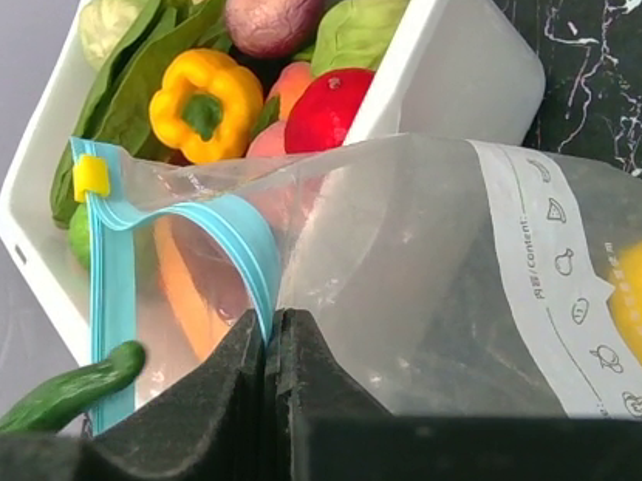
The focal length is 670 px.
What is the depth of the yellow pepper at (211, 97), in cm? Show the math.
True size ≈ 6.9 cm
Endpoints: (184, 153), (231, 59)
Apparent size = √((231 - 184)² + (153 - 59)²) = 105 px
Distance = focal length × true size / apparent size = 670 × 6.9 / 105 = 44.0 cm
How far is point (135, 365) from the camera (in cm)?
20.3
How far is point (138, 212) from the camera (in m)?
0.192
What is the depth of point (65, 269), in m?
0.511
